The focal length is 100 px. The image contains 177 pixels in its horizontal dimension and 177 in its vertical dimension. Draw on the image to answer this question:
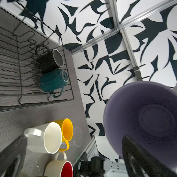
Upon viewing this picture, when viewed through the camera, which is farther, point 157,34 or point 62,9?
point 157,34

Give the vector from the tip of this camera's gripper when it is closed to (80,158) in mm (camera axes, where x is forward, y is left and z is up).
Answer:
(513, 38, -348)

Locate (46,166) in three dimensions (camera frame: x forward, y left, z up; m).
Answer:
(0.372, 0.167, -0.287)

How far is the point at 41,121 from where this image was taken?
40.0 centimetres

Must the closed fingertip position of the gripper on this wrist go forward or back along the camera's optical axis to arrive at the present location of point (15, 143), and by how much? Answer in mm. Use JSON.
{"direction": "back", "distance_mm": 24}

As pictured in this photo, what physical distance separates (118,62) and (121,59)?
3.0 centimetres

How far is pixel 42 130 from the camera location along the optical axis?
0.283 metres

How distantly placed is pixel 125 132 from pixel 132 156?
67 millimetres

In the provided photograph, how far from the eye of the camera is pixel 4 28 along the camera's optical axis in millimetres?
328

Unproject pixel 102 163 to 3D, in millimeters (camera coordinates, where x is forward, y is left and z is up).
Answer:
(524, -63, -354)

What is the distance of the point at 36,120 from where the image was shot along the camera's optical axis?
1.242 ft

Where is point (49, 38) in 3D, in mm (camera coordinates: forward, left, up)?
(635, 268, 320)

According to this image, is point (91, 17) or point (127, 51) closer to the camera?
point (91, 17)

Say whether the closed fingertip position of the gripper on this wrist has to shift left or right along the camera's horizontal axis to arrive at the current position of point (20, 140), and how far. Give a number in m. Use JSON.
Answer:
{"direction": "left", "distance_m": 0.043}

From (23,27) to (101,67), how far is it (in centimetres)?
64.5

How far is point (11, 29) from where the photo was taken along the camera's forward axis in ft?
1.188

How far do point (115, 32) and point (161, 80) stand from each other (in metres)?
0.478

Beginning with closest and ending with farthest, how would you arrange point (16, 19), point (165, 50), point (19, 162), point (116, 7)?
1. point (19, 162)
2. point (16, 19)
3. point (116, 7)
4. point (165, 50)

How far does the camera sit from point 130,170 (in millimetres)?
91

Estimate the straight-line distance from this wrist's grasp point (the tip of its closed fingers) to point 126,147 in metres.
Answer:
0.048

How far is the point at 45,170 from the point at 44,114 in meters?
0.197

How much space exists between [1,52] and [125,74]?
0.803 metres

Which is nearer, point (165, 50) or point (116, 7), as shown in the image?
point (116, 7)

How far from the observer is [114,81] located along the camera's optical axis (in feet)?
2.845

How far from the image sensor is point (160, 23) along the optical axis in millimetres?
768

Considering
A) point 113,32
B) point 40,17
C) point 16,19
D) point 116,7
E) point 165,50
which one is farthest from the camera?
point 113,32

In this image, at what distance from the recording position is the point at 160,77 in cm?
76.8
